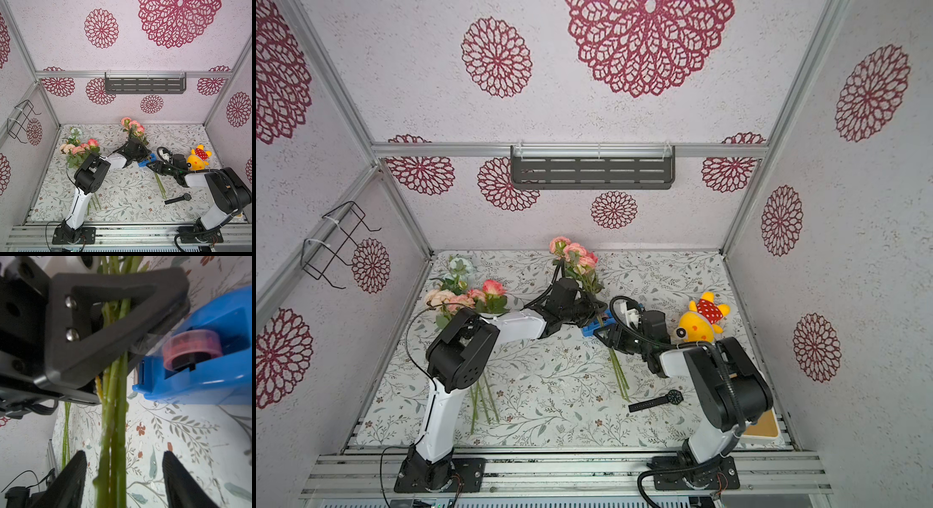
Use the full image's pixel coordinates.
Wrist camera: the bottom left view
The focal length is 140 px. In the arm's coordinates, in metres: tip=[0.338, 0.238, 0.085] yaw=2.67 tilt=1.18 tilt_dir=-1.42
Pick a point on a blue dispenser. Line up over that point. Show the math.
Blue dispenser: pixel (241, 354)
Spot straight below the gripper: (187, 455)
Gap right in the picture ≈ 0.071 m
Gap up in the picture ≈ 0.050 m
Picture right, in the arm's axes = (cos(yaw), sin(yaw)) = (cos(2.67), sin(2.67)) = (-0.891, 0.454)
Picture up, in the arm's axes = (-sin(yaw), cos(yaw)) = (-0.454, -0.891)
Move = gap right * picture right + gap up * picture up = 0.071 * (-0.891, 0.454) + 0.050 * (-0.454, -0.891) = (-0.086, -0.012) m
Target = tip + move = (0.338, 0.238) + (-0.086, -0.012) = (0.252, 0.226) m
Distance to move = sqrt((-0.086)^2 + (-0.012)^2) = 0.087 m
Lined up before the move (within 0.02 m)? 0.087 >= 0.02, so no
